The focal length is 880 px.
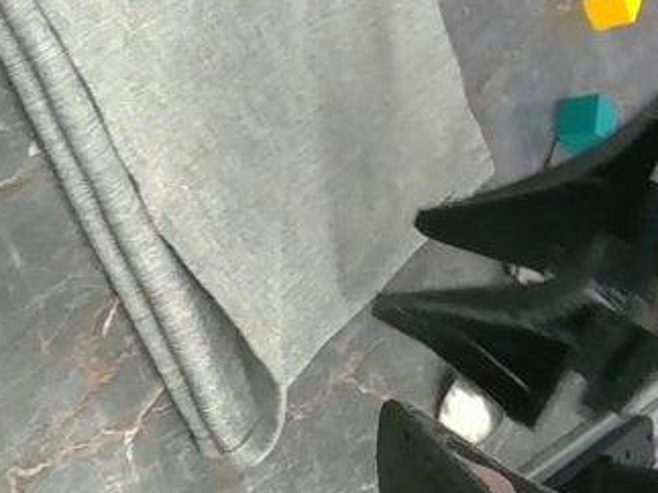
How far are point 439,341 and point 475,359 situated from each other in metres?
0.016

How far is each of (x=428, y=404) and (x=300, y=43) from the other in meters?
0.191

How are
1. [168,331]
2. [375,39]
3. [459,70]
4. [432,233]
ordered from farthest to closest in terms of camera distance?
[459,70] → [375,39] → [432,233] → [168,331]

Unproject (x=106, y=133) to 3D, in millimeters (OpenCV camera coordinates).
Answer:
(-76, -38, 294)

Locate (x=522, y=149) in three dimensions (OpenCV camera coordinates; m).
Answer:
(0.108, -0.055, 0.536)

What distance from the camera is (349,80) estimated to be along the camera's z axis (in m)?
0.407

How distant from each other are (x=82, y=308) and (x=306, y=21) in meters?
0.168

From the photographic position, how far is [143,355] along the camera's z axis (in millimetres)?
309

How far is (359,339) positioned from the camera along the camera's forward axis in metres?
0.409

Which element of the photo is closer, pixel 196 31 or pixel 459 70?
pixel 196 31

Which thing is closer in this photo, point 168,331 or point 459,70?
point 168,331

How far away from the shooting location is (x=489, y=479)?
107mm

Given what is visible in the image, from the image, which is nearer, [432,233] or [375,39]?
[432,233]

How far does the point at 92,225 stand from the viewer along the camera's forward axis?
0.954ft

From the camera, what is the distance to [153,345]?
30.9 cm

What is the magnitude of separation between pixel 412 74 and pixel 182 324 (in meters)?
0.194

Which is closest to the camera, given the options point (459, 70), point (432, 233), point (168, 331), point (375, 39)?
point (168, 331)

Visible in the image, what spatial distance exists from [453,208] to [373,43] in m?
0.094

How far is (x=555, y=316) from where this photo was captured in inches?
11.61

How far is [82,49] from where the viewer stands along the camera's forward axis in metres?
0.287

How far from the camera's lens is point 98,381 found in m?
0.292

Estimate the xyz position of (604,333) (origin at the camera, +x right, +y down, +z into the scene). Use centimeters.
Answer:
(8.4, 2.8, 28.9)

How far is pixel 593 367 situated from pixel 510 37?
0.901 ft
